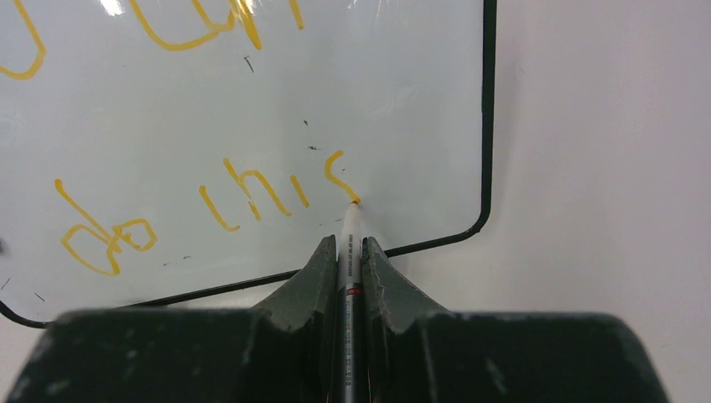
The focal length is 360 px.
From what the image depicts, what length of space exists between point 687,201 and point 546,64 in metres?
0.150

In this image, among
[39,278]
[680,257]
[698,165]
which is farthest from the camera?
[698,165]

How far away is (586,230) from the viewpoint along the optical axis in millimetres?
259

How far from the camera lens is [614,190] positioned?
269 millimetres

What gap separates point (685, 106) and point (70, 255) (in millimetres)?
457

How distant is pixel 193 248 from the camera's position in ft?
0.717

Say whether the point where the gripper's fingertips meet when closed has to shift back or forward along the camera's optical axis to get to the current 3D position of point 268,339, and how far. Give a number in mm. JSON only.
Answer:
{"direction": "back", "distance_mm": 107}

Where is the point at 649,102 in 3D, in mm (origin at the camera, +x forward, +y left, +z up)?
(294, -242, 82)

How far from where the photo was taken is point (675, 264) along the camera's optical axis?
248 millimetres

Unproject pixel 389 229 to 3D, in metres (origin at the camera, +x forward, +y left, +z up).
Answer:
(0.226, -0.022, -0.017)

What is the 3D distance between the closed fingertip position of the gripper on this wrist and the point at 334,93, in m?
0.077

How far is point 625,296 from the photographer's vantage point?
242 mm

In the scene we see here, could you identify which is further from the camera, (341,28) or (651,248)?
(651,248)

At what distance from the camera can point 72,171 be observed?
185 millimetres

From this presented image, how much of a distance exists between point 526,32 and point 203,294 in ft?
1.130

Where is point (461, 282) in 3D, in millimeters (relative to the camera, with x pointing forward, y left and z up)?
(249, -74, -55)

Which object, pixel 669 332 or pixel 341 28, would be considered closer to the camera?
pixel 341 28

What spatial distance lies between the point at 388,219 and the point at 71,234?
0.603 ft

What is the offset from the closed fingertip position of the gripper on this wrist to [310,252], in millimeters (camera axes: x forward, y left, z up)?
(80, 26, -15)

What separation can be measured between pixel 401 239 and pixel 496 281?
0.077 meters

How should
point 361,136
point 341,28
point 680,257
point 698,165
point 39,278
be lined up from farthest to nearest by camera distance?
point 698,165, point 680,257, point 39,278, point 361,136, point 341,28

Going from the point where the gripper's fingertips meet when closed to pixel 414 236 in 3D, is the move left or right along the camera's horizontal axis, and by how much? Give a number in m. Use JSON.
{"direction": "right", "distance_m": 0.041}

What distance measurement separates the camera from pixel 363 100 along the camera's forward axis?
0.597 feet

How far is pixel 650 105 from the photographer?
0.293 m

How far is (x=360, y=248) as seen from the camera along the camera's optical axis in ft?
0.430

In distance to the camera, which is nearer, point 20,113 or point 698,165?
point 20,113

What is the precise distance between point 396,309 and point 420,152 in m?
0.137
